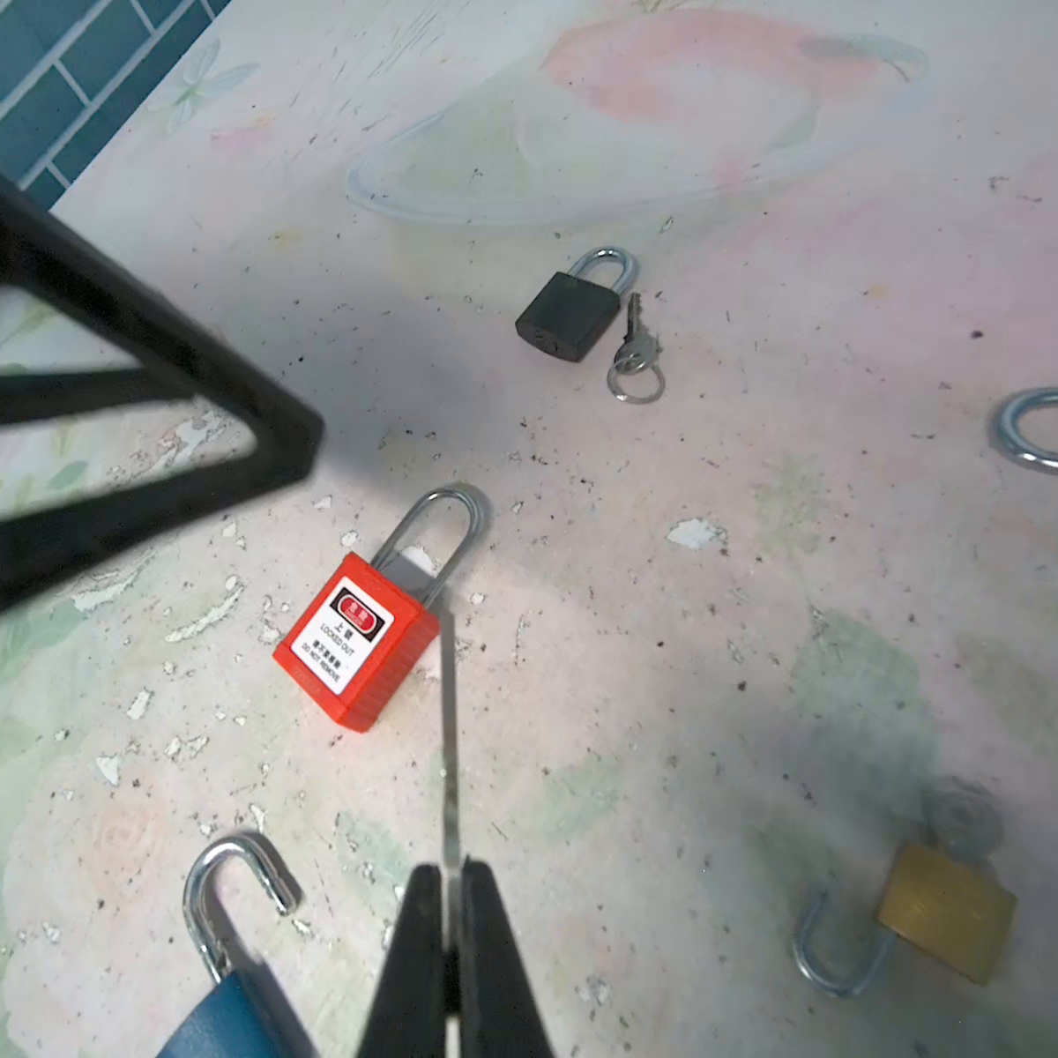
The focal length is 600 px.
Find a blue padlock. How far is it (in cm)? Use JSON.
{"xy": [227, 1026], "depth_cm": 17.2}
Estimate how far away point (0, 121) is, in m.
0.50
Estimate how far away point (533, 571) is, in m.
0.21
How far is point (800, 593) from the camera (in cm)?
17.7
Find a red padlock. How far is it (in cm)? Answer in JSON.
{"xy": [368, 626], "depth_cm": 20.1}
